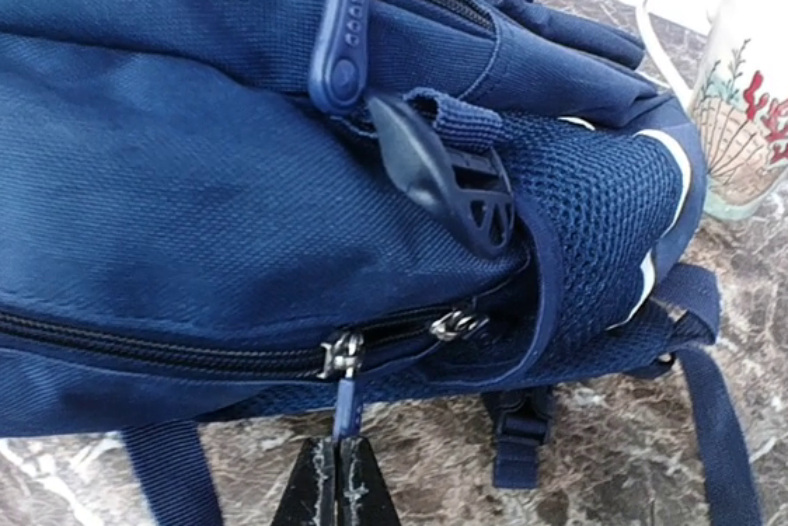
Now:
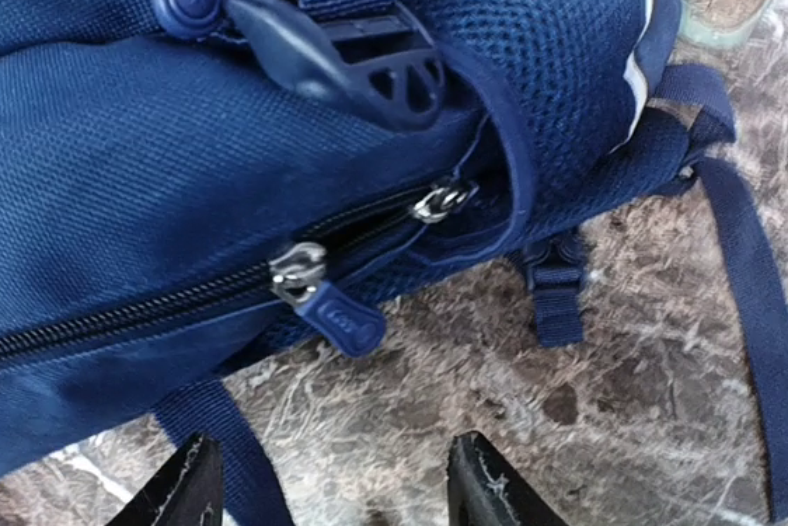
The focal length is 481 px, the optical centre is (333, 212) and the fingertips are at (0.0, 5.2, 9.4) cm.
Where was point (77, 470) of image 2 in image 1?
[48, 491]
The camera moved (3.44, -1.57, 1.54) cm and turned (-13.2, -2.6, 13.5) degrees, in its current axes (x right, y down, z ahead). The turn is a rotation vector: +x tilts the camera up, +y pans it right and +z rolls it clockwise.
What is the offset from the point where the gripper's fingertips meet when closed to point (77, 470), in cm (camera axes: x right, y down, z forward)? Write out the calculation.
Same point in image 1: (48, 491)
Lens distortion: too large to triangulate
Estimated depth ≈ 21.4 cm
Right of the camera ≈ -14.2 cm
Down from the camera ≈ 14.3 cm
From the fingertips = (right, down, depth) - fingertips = (-14.2, 14.3, 21.4) - (0.0, 5.2, 9.4) = (-14.2, 9.1, 12.0) cm
Between the fingers? no
